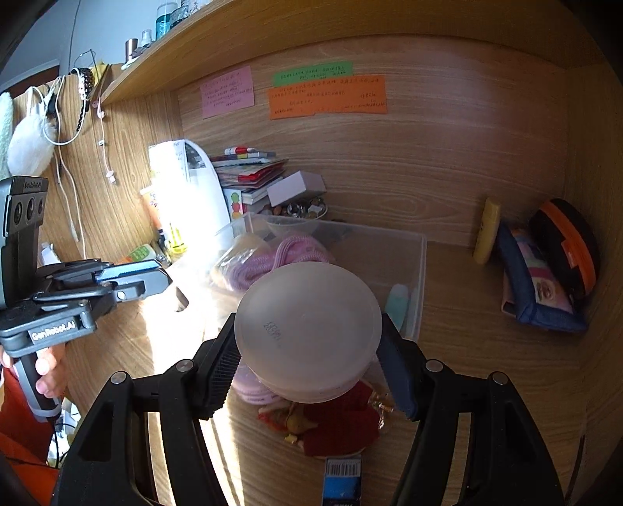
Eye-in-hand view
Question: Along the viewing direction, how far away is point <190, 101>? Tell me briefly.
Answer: The range from the camera to point <190, 101> is 42.2 cm.

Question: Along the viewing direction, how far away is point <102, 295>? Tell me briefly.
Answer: The range from the camera to point <102, 295> is 10.6 cm.

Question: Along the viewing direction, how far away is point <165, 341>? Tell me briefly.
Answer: The range from the camera to point <165, 341> is 24.9 cm.

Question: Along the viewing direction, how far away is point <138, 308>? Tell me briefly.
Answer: The range from the camera to point <138, 308> is 30.3 cm.

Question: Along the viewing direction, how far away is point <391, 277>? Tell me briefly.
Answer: The range from the camera to point <391, 277> is 30.1 cm.

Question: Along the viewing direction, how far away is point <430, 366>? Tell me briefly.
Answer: The range from the camera to point <430, 366> is 7.0 cm.

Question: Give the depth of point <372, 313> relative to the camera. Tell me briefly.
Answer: Measured from the camera, point <372, 313> is 9.6 cm away.

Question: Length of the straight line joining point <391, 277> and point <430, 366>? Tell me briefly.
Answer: Between point <391, 277> and point <430, 366>, the distance is 24.1 cm.

